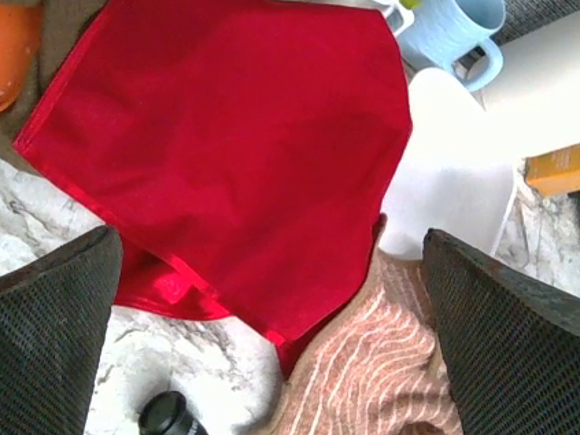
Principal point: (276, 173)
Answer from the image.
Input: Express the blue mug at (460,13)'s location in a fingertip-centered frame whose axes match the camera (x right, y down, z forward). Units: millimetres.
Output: (182, -170, 358)
